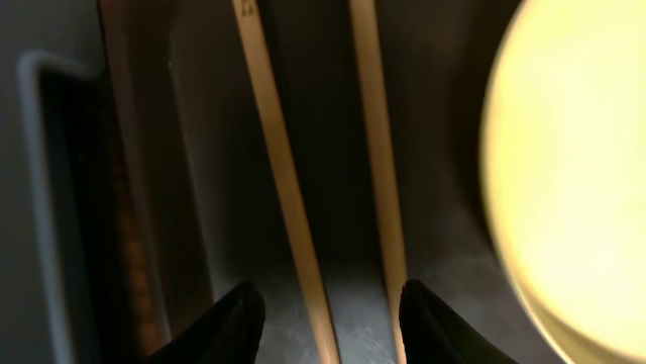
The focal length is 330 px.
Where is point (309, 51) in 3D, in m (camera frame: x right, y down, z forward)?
(-0.006, -0.046, 0.116)

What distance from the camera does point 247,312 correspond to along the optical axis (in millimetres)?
89

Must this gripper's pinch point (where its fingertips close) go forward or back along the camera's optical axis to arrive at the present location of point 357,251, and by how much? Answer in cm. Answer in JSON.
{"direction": "forward", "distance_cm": 2.1}

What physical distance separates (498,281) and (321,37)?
0.356 feet

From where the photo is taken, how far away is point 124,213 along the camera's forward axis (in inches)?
4.54

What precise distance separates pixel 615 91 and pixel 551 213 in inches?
1.90

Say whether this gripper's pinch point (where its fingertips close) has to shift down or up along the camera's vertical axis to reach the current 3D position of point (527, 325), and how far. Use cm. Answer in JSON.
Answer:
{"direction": "down", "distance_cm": 1.9}

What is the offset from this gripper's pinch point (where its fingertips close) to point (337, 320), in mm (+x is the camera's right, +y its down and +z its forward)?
(5, 15, 20)

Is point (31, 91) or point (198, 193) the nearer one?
point (31, 91)

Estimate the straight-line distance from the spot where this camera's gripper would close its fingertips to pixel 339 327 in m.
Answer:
0.028

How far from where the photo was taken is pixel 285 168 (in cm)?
11.6

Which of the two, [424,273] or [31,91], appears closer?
[31,91]

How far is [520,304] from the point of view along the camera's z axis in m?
0.119

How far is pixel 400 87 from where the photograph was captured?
0.118m

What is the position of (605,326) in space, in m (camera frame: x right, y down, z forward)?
(0.099, 0.051, 0.114)

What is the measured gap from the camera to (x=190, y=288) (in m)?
0.118

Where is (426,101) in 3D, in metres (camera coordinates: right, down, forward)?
(0.036, -0.029, 0.118)

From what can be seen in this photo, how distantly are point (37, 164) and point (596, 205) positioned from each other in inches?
6.89

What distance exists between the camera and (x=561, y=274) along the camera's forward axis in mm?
114

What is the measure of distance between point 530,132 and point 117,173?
145mm

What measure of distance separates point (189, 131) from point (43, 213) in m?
0.048

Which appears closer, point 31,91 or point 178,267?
point 31,91

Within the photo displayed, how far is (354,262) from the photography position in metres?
0.116

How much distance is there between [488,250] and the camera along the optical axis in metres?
0.119
